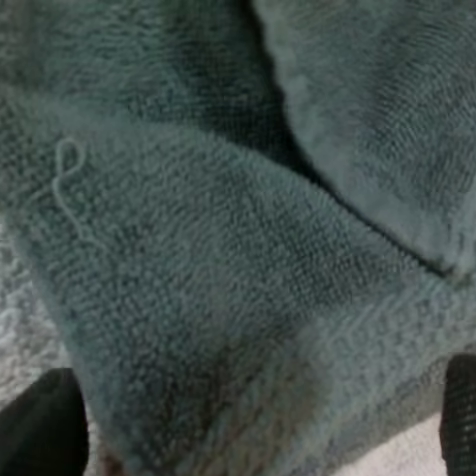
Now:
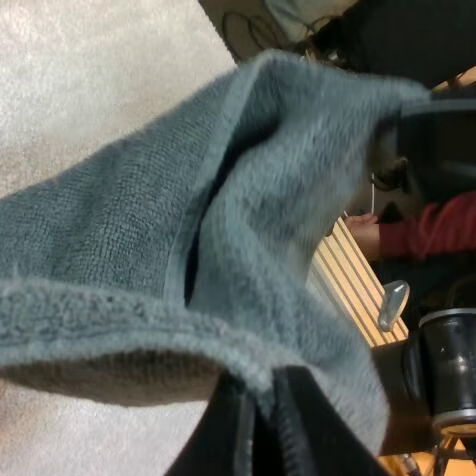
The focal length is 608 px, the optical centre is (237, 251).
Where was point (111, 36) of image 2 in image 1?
out of view
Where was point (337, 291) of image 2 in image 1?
out of view
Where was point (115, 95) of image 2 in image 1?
out of view
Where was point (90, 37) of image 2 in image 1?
out of view
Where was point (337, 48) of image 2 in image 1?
out of view
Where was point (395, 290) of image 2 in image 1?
out of view
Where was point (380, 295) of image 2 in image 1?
out of view
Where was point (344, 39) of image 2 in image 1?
out of view
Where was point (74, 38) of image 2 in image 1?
out of view
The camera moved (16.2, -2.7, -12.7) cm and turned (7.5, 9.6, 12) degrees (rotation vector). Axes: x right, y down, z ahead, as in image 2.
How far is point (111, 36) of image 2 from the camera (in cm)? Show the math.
Same point in image 1: out of view, so can't triangulate
Depth by eye ≈ 49.3 cm
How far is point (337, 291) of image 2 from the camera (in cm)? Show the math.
Same point in image 1: out of view, so can't triangulate
Depth by eye ≈ 58.5 cm
